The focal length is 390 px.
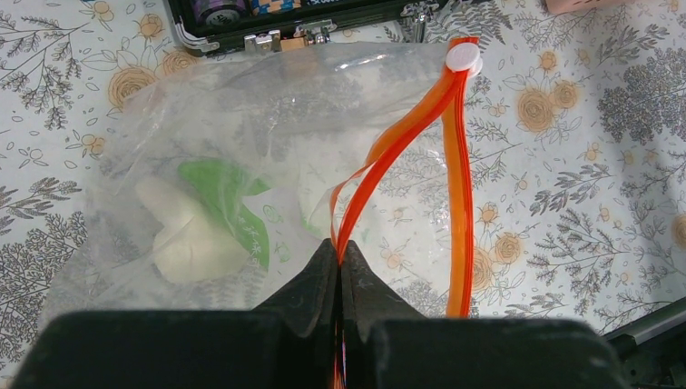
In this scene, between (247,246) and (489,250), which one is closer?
(247,246)

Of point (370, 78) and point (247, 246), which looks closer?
point (247, 246)

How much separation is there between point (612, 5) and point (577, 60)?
0.08m

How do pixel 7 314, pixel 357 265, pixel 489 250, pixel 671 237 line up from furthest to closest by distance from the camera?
pixel 671 237 > pixel 489 250 > pixel 7 314 > pixel 357 265

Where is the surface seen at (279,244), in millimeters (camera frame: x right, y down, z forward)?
(-51, 41, 319)

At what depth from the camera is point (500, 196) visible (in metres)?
0.37

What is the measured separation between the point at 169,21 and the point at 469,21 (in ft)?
0.90

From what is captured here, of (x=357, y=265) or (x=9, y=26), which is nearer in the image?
(x=357, y=265)

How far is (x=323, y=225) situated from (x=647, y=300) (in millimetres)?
348

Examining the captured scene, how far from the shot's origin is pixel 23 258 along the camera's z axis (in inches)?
11.11

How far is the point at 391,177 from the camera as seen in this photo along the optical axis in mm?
349

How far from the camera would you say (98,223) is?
29.5 cm

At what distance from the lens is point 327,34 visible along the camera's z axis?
31.5 cm

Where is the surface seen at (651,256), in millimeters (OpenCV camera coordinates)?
(323, 65, 403)

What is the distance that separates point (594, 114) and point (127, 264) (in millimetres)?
462

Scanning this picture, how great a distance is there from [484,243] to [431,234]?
54mm

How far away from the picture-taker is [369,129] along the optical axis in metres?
0.35

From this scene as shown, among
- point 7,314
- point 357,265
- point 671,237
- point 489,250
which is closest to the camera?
point 357,265

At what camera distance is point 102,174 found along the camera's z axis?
298 mm

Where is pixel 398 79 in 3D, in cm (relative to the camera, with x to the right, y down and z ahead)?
(5.1, -10.5, 35.8)

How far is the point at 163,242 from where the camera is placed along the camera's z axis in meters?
0.30

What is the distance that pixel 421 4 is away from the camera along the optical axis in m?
0.33

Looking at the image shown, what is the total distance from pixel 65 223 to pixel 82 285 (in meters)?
0.05
